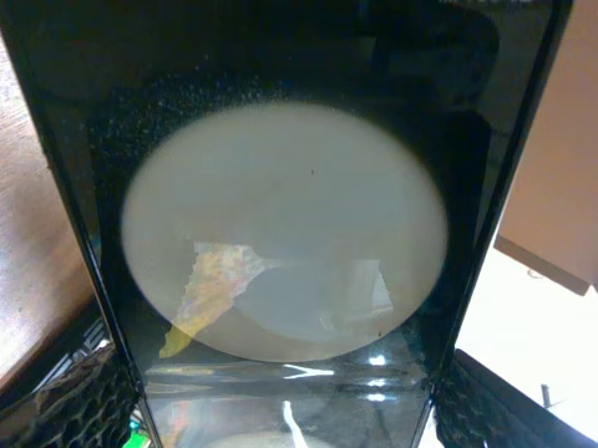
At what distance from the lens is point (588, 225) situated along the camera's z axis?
2.602 feet

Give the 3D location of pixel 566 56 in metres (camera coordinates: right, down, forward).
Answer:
(0.419, -0.263, 0.634)

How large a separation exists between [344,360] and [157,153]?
0.057 metres

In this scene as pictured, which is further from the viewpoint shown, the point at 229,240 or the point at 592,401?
the point at 592,401

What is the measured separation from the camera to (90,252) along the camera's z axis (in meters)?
0.072

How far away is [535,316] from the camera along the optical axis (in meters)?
2.692

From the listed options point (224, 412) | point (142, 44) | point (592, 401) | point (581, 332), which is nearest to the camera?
point (142, 44)

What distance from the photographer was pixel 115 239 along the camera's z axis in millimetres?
70

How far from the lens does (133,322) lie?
0.082 metres

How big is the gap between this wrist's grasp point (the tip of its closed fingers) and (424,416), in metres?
0.035

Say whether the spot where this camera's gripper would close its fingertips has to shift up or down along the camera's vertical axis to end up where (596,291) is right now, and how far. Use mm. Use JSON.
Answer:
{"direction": "down", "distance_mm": 110}

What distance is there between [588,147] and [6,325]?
0.859 metres

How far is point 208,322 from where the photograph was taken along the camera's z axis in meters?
0.081

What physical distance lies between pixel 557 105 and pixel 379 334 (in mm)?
762

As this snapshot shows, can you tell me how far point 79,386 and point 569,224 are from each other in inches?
36.69

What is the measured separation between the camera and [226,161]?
6.3 cm

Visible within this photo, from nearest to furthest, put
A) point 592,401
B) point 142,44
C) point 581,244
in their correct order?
1. point 142,44
2. point 581,244
3. point 592,401

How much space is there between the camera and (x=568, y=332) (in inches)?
105.53

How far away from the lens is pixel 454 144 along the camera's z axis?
0.063m

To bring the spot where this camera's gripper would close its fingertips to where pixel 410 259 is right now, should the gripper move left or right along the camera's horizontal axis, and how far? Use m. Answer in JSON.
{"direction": "right", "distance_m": 0.022}

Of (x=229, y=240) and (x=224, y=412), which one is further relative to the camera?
(x=224, y=412)

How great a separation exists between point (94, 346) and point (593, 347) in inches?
115.76

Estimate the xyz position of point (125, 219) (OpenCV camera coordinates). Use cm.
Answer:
(-3.0, -0.1, 6.8)

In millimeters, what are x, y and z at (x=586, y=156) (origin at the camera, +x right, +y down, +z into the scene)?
(507, -120, 716)

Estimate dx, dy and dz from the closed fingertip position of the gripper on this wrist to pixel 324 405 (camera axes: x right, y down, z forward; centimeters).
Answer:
(0.8, 0.9, 0.1)
